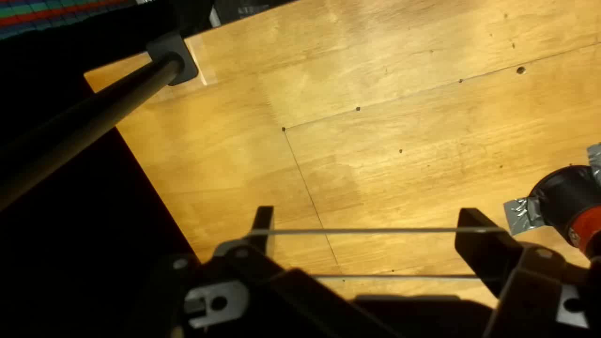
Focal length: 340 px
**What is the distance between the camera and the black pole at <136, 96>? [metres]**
Approx. 0.318 metres.

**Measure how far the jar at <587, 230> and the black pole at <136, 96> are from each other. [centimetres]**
Approx. 53.7 centimetres.

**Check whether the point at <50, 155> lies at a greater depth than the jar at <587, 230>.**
Nope.

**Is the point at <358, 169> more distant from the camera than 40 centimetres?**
Yep.

